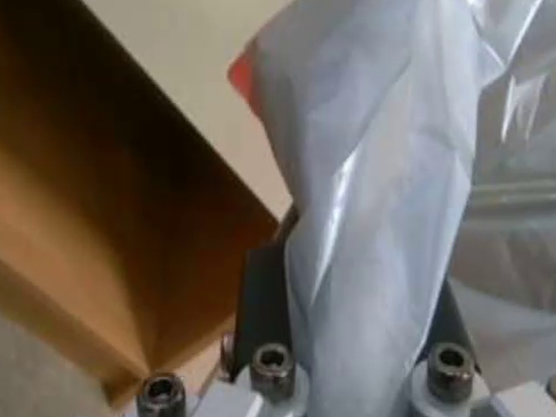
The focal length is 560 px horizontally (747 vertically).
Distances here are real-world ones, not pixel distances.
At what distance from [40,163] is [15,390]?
6.46 inches

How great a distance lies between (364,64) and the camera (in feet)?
0.392

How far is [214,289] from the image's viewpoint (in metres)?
0.545

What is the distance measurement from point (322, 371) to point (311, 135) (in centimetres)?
3.8

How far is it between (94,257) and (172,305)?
0.088 meters

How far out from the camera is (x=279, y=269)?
128 millimetres

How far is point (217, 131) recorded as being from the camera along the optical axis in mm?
393

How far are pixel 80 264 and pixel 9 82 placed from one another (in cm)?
15.3

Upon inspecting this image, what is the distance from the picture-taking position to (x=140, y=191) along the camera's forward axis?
0.653 metres

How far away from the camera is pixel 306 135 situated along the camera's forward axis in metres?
0.121

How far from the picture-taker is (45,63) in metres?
0.600

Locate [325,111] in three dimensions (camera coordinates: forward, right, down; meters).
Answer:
(0.120, 0.010, -0.016)

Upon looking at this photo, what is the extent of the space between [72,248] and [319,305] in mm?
484

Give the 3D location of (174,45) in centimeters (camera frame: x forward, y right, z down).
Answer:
(35.6, -6.6, -7.8)

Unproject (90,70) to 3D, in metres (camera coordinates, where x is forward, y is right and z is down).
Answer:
(0.656, -0.219, -0.122)

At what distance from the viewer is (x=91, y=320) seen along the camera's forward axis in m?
0.535

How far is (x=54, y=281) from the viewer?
51.7 cm
